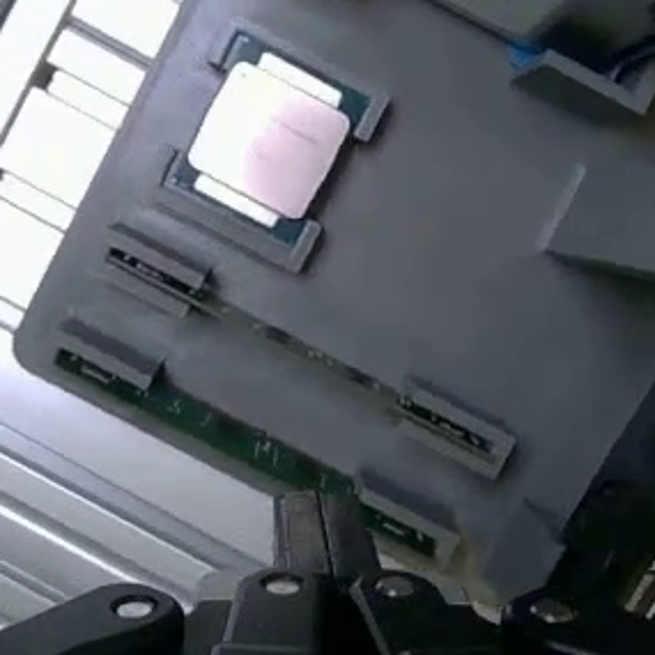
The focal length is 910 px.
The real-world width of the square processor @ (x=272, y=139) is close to 4.3 centimetres.
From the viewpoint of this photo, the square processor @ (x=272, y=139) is 28.7 centimetres away.
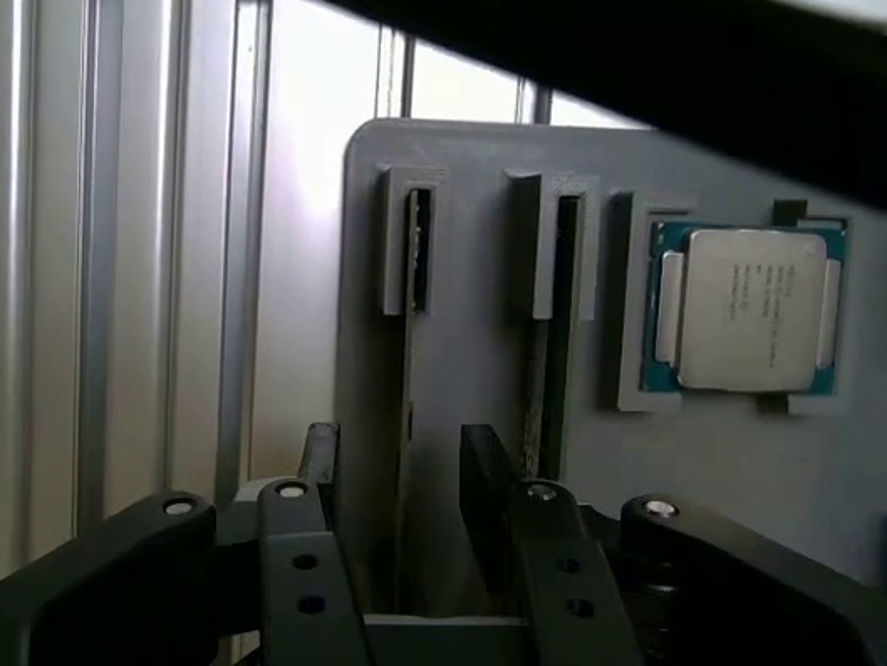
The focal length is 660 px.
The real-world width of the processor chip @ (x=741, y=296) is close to 5.1 centimetres.
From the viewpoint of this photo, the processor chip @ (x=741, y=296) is 17.0 centimetres away.
